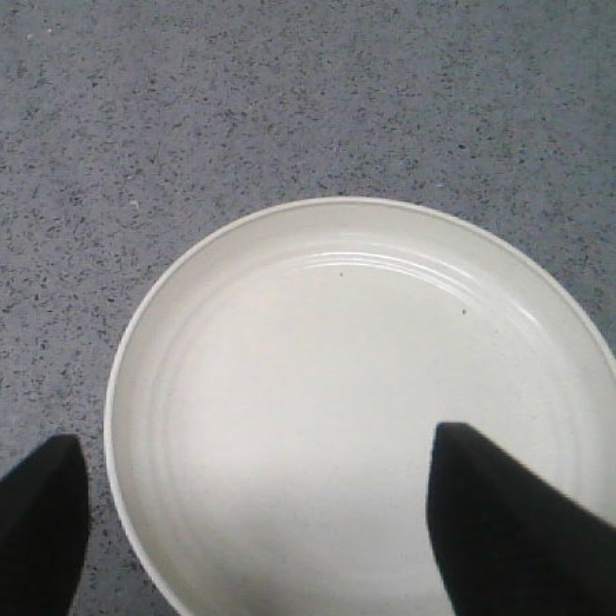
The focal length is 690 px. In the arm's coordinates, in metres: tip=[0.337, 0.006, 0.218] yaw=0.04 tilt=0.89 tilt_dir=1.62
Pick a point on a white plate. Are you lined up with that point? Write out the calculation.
White plate: pixel (294, 359)
Where the gripper would land if it went straight down: (250, 583)
Gap right in the image ~ 0.019 m
Gap up in the image ~ 0.089 m
Image right, in the arm's axes = (cos(yaw), sin(yaw)) = (cos(0.04), sin(0.04)) = (0.999, 0.040)
Image up, in the arm's axes = (-sin(yaw), cos(yaw)) = (-0.040, 0.999)
Move = gap right * image right + gap up * image up = 0.019 * (0.999, 0.040) + 0.089 * (-0.040, 0.999) = (0.015, 0.090) m
Target = tip + move = (0.337, 0.006) + (0.015, 0.090) = (0.352, 0.096) m
Distance to move = sqrt(0.015**2 + 0.090**2) = 0.091 m
Lined up (within 0.02 m)? 0.091 >= 0.02, so no
